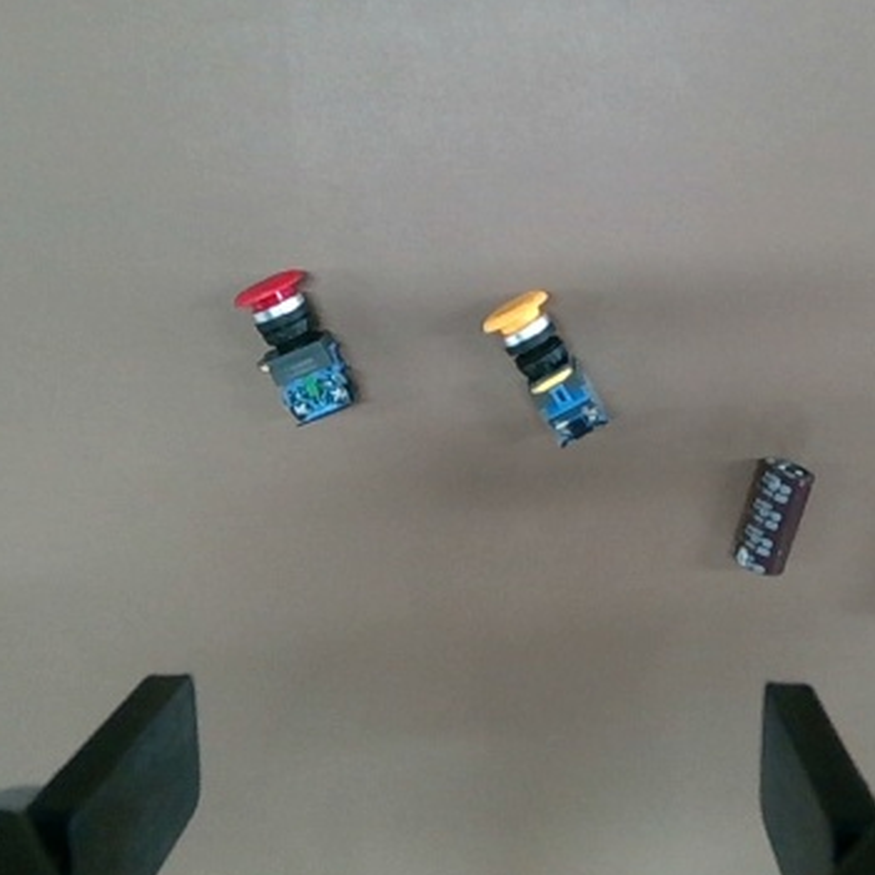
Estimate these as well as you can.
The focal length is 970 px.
How far left/right, up/down and in/out from the fingertips is the red-capped button at (272, 290)? Report lengths in centimetres. A rough figure will do.
13 cm to the left, 5 cm up, 35 cm forward
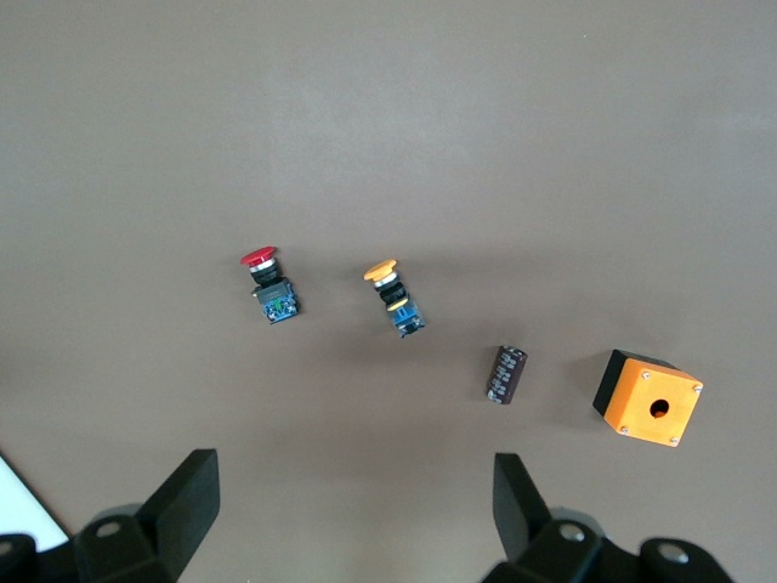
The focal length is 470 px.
How far left/right, up/down and in/out from the fingertips is the red-capped button at (260, 255)? Report lengths in centimetres. A rough figure will do.
12 cm to the left, 6 cm up, 34 cm forward
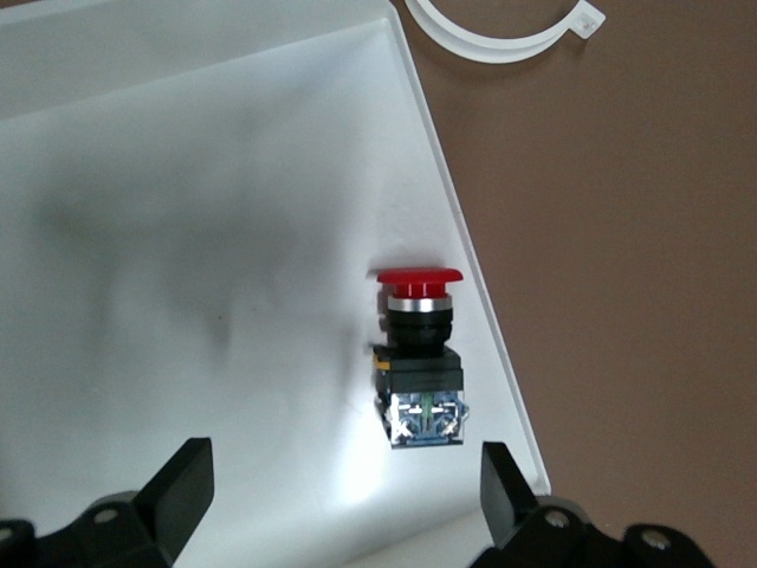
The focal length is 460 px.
How far left/right, up/down and in/out from the fingertips is the red-capped button at (414, 283)? Report lengths in centimetres. A rough figure will do.
2 cm to the right, 6 cm up, 3 cm forward
